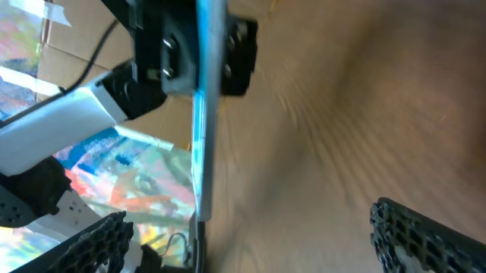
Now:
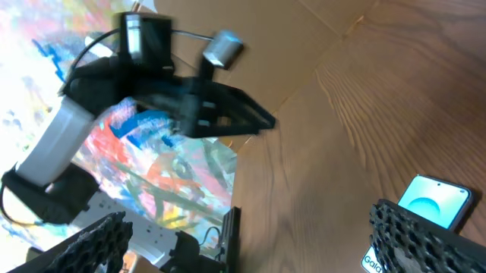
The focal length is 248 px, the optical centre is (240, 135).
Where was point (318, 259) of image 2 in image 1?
[269, 233]
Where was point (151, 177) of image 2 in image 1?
[116, 202]
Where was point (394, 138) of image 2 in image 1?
[316, 90]
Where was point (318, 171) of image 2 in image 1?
[261, 146]
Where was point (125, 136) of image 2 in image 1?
[76, 166]
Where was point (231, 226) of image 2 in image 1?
[196, 228]
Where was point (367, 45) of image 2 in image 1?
[287, 14]
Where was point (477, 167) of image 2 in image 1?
[382, 92]
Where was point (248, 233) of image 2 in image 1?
[212, 229]
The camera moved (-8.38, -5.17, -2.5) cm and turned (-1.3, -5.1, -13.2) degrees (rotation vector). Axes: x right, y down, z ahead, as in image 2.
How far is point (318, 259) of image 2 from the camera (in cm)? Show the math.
Match in image 1: (269, 233)
Lens distortion: small
With the camera's turn undone = (269, 233) rotated by (1.3, 5.1, 13.2) degrees = (268, 234)
Disparity in x = 268 - 318 = -50 px
Pixels from centre = 268 - 240 = 28 px
Depth = (focal length * move right - pixels from centre * move ahead) / disparity = (248 * (-8.38) - 28 * (-2.5)) / (-50) = (-2078.24 - (-70)) / (-50) = -2008.24 / (-50) = 40.2 cm
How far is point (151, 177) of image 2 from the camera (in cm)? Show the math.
Match in image 1: (116, 202)
Lens distortion: small
With the camera's turn undone = (116, 202) rotated by (1.3, 5.1, 13.2) degrees = (132, 167)
Disparity in x = 132 - 151 = -19 px
Pixels from centre = 132 - 240 = -108 px
Depth = (focal length * move right - pixels from centre * move ahead) / disparity = (248 * (-8.38) - (-108) * (-2.5)) / (-19) = (-2078.24 - 270) / (-19) = -2348.24 / (-19) = 123.6 cm
